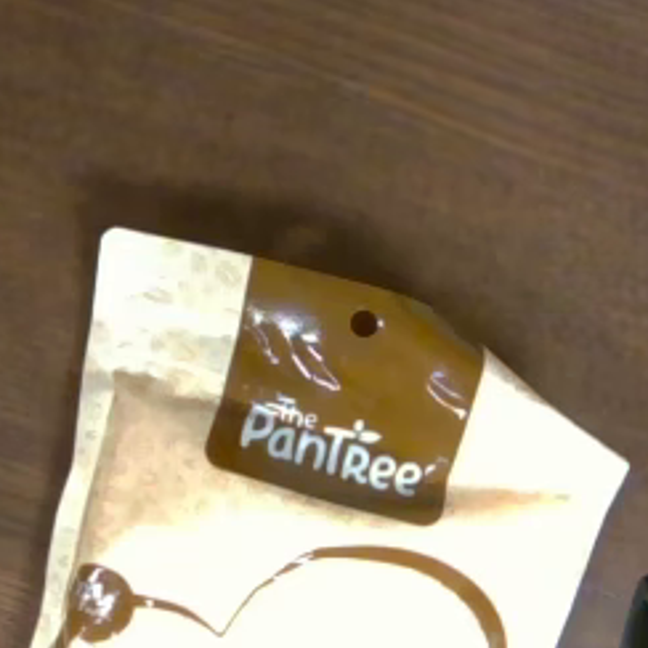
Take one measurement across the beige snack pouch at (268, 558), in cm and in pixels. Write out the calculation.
Physical size: about 15.0 cm
Opposite edges: (60, 515), (564, 619)
Size in the image = sqrt((564 - 60)^2 + (619 - 515)^2) = 515 px
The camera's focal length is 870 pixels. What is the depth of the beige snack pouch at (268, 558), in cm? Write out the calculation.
Distance = focal length * physical size / size in the image = 870 * 15.0 / 515 = 25.3 cm
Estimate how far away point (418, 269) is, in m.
0.27
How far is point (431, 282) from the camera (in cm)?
27.3
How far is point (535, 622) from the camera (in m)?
0.24
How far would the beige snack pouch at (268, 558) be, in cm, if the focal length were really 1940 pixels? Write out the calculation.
Distance = focal length * physical size / size in the image = 1940 * 15.0 / 515 = 56.5 cm
